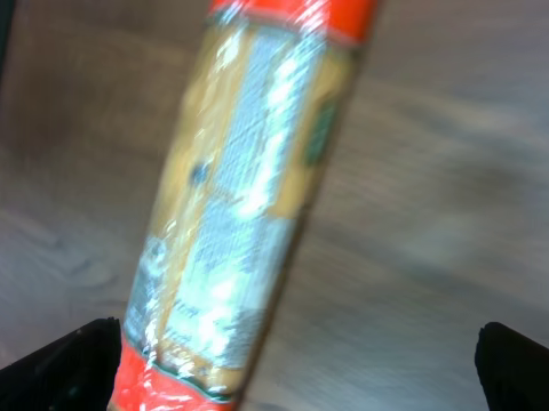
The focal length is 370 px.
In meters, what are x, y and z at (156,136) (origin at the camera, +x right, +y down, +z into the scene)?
(-0.078, -0.046, 0.251)

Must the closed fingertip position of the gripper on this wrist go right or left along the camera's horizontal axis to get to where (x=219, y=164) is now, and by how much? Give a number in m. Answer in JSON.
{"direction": "left", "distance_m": 0.033}

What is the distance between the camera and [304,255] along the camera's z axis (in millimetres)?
194

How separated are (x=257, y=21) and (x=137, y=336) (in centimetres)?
17.7

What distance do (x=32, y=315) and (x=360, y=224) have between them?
29.3 cm

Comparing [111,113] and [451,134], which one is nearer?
[451,134]

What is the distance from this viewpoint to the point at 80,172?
0.29 metres

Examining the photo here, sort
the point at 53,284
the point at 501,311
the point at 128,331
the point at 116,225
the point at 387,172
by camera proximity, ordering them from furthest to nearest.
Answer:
the point at 53,284 > the point at 116,225 > the point at 128,331 > the point at 387,172 > the point at 501,311

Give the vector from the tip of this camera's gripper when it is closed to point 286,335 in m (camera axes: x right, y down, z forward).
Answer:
(0.000, 0.035, 0.104)

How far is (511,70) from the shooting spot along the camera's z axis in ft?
0.48

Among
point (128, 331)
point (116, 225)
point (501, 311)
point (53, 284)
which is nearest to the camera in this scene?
point (501, 311)

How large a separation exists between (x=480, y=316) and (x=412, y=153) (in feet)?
0.25

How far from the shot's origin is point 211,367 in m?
0.19

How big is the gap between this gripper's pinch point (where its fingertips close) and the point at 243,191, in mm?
93

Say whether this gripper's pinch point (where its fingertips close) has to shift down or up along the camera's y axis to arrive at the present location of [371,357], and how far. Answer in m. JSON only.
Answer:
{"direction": "down", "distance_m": 0.039}

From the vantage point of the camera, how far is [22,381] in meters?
0.07

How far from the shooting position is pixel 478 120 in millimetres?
153

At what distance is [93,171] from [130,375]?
0.15 m

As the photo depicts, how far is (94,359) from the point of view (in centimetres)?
8.7

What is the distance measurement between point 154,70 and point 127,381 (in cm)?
19.4

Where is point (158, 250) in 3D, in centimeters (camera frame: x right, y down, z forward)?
(-6.2, 2.4, 20.4)

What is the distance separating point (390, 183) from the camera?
0.17 metres

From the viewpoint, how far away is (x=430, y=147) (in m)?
0.16

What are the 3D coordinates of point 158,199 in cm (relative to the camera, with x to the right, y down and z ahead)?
(-6.4, -0.4, 21.0)

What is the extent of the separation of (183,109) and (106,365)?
0.14 m

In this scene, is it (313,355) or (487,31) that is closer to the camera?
(487,31)

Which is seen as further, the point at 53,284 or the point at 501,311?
the point at 53,284
